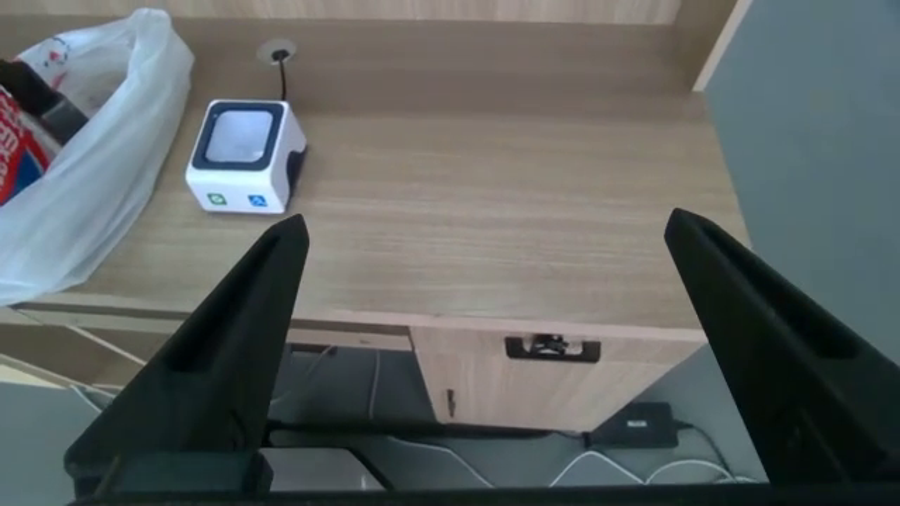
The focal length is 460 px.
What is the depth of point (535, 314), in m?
0.436
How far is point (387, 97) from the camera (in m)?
0.597
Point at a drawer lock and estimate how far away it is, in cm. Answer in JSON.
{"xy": [542, 345], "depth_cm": 49.0}
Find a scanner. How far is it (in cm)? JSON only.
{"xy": [248, 155], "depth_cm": 47.6}
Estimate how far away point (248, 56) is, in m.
0.654
